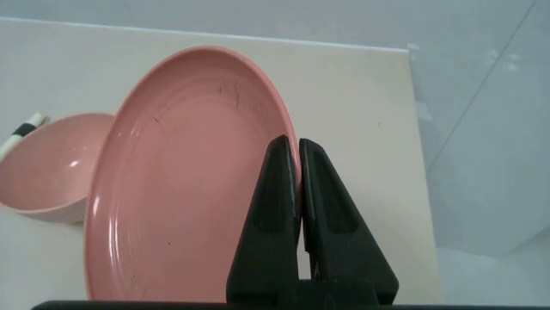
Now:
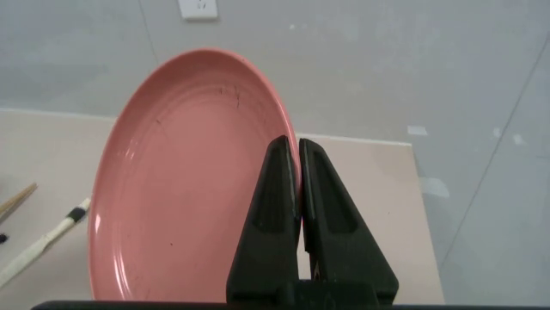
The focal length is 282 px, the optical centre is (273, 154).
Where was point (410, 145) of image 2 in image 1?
[406, 52]
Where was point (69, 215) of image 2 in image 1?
[16, 132]
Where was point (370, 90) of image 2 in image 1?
out of view
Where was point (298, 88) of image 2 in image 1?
out of view
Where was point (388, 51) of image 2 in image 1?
out of view
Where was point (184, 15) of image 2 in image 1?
out of view
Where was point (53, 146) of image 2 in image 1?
out of view
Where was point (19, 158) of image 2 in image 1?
out of view
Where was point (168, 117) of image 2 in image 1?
moved
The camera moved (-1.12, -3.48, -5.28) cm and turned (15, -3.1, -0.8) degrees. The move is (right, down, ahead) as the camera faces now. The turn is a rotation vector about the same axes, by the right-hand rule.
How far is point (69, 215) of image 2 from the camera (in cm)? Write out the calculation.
Match in image 1: (16, 132)
Lens distortion: small
With the camera's turn undone = (16, 132) rotated by (-15, 3.1, 0.8) degrees = (40, 202)
Shift in x = 40 - 69 = -29 px
Pixels from centre = 40 - 273 = -233 px
Depth = (focal length × move right - pixels from centre × move ahead) / shift = (282 × (-1.12) - (-233) × (-5.28)) / (-29) = (-315.84 - 1230.24) / (-29) = -1546.08 / (-29) = 53.3 cm
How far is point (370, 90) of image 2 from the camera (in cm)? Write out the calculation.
Match in image 1: out of view, so can't triangulate
Depth by eye ≈ 59.1 cm
